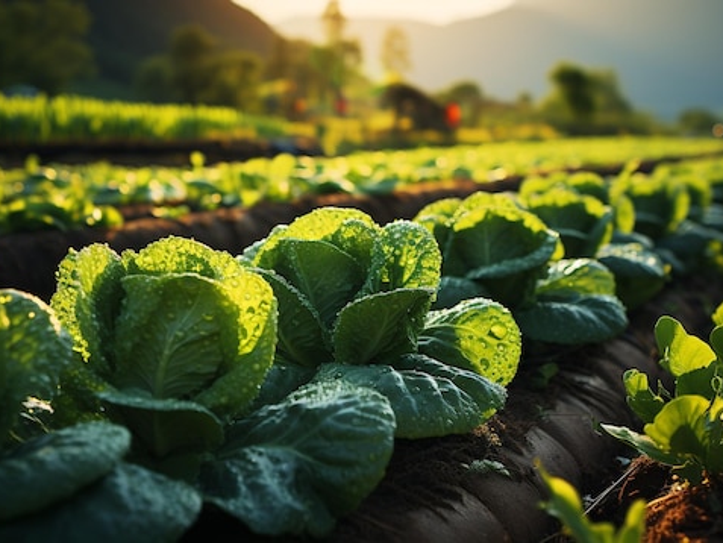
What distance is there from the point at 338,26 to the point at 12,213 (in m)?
48.8

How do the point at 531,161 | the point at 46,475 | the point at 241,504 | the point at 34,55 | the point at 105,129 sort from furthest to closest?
the point at 34,55 → the point at 105,129 → the point at 531,161 → the point at 241,504 → the point at 46,475

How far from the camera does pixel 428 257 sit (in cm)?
281

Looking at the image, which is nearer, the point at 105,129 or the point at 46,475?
the point at 46,475

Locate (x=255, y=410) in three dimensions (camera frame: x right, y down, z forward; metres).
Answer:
(-0.29, 0.38, 2.47)

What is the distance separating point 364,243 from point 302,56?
235 feet

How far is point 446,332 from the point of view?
3007mm

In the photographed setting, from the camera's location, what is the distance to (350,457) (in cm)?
207

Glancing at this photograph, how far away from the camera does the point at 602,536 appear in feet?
5.58

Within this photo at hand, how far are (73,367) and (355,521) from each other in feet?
2.50

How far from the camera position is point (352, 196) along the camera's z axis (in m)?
8.19

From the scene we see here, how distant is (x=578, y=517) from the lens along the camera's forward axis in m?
1.67

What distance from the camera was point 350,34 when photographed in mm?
64436

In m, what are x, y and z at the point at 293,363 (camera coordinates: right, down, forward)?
(-0.22, 0.29, 2.89)

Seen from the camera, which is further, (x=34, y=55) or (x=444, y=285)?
(x=34, y=55)

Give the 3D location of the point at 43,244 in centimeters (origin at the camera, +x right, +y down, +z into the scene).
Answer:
(-204, -17, 585)

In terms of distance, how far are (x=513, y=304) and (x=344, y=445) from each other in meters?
1.92

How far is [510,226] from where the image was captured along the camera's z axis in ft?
12.6

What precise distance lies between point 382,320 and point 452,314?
17.8 inches

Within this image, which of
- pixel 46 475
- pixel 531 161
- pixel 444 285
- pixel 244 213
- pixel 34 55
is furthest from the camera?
pixel 34 55

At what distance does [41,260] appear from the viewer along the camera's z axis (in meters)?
5.80

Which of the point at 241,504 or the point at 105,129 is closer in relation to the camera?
the point at 241,504

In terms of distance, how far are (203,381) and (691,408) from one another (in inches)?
50.9
